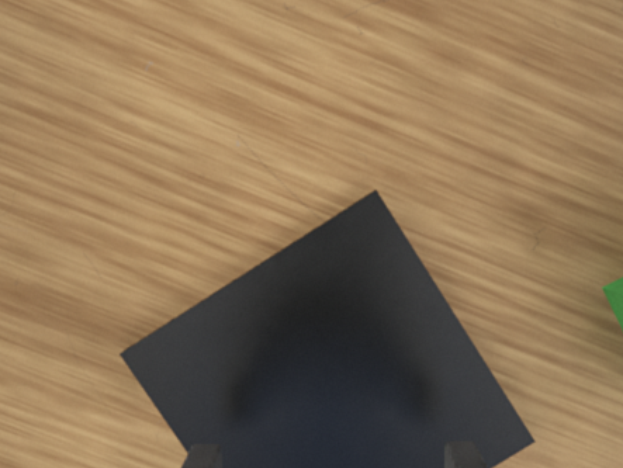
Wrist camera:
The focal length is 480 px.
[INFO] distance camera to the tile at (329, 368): 13.4 cm.
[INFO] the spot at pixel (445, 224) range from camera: 13.4 cm.
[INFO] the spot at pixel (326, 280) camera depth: 13.2 cm.
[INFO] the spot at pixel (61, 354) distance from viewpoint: 14.0 cm.
